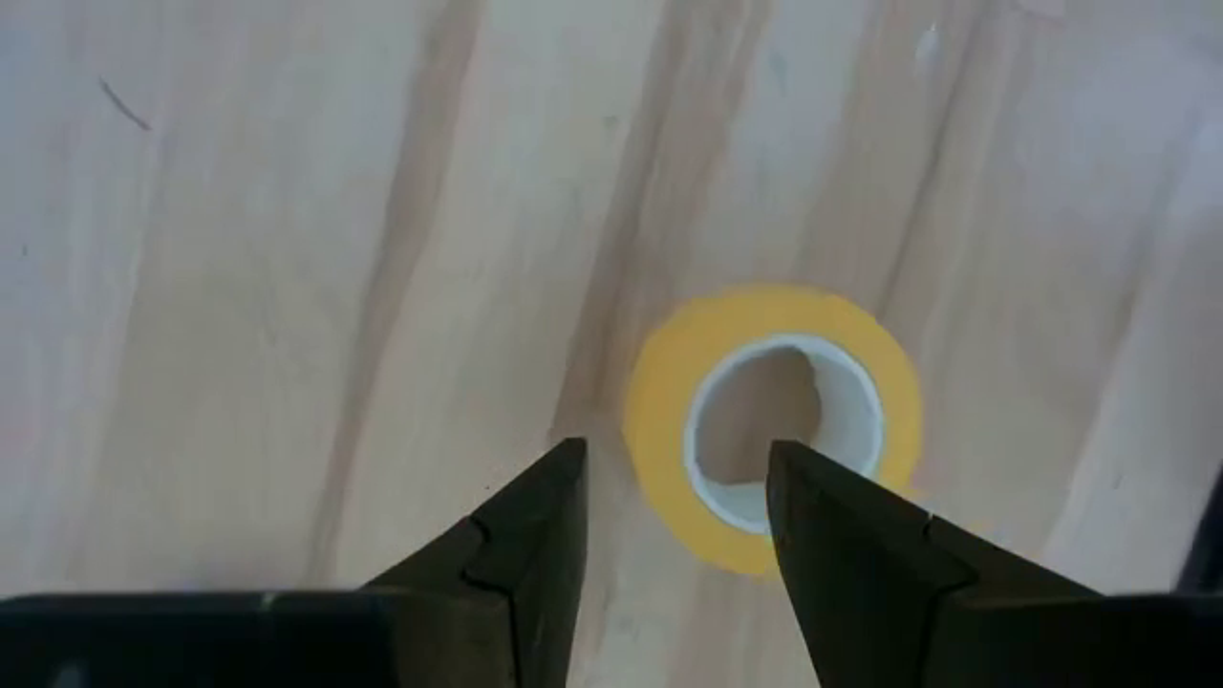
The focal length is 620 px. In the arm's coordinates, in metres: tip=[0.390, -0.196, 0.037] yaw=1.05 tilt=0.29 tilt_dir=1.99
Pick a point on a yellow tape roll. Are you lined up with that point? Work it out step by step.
Yellow tape roll: pixel (746, 323)
Going straight down, the gripper lands at: (650, 434)
Gap right in the picture ≈ 0.018 m
Gap up in the picture ≈ 0.023 m
Picture right, in the arm's axes = (cos(yaw), sin(yaw)) = (cos(1.05), sin(1.05)) = (0.498, 0.867)
Picture up, in the arm's axes = (-sin(yaw), cos(yaw)) = (-0.867, 0.498)
Move = gap right * picture right + gap up * picture up = 0.018 * (0.498, 0.867) + 0.023 * (-0.867, 0.498) = (-0.011, 0.027) m
New position = tip + move = (0.390, -0.196) + (-0.011, 0.027) = (0.379, -0.169) m
Distance to move = sqrt((-0.011)^2 + 0.027^2) = 0.029 m
Lined up (within 0.02 m)? 0.029 >= 0.02, so no
